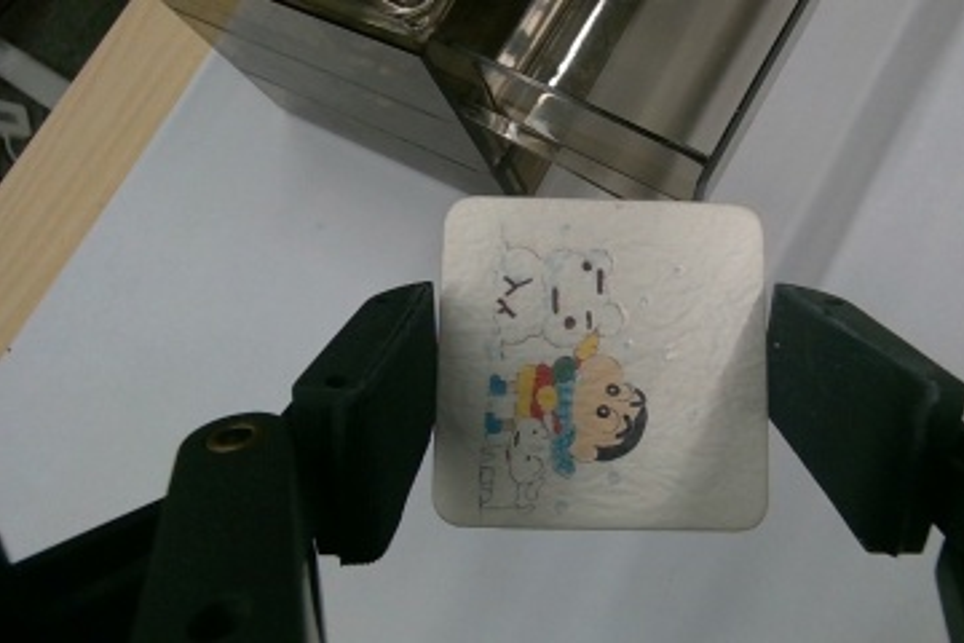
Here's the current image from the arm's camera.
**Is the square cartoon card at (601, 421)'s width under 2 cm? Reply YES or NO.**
NO

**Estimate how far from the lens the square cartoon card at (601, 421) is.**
approximately 9.9 cm

